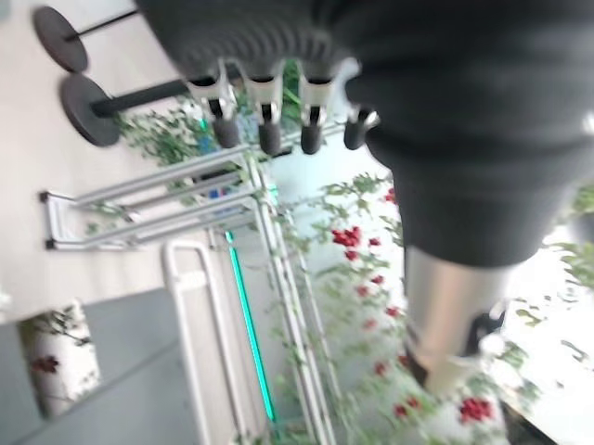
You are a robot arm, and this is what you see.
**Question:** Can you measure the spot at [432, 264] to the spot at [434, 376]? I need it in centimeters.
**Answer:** 5.2cm

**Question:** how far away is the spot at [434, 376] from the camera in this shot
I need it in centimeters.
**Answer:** 10.8cm

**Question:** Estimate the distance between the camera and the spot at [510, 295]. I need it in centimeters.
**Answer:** 8.2cm

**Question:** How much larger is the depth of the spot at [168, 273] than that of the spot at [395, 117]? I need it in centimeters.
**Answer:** 133.3cm

